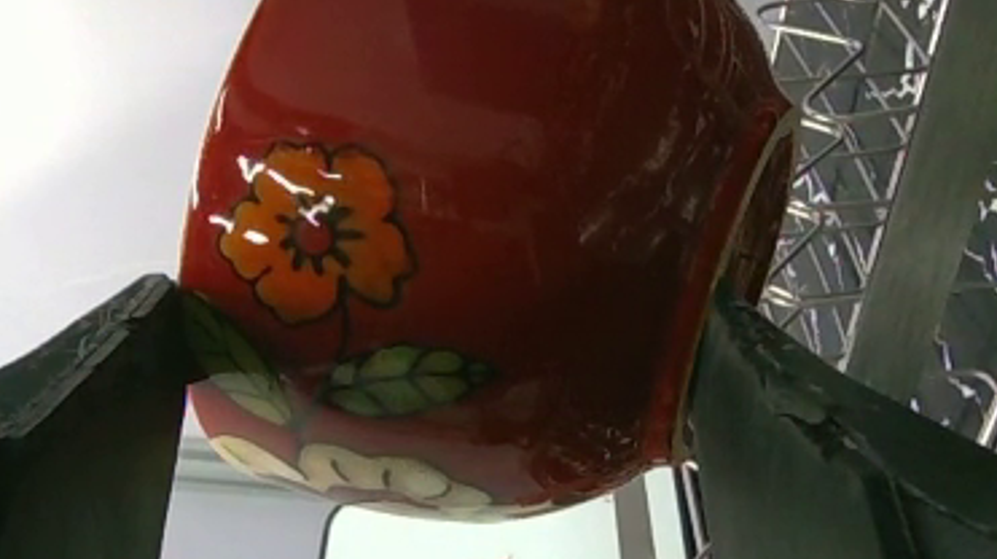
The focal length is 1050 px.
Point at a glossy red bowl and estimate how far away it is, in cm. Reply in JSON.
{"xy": [495, 157], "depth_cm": 12.7}
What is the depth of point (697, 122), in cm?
13.6
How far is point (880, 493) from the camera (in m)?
0.08
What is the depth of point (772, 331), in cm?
12.2
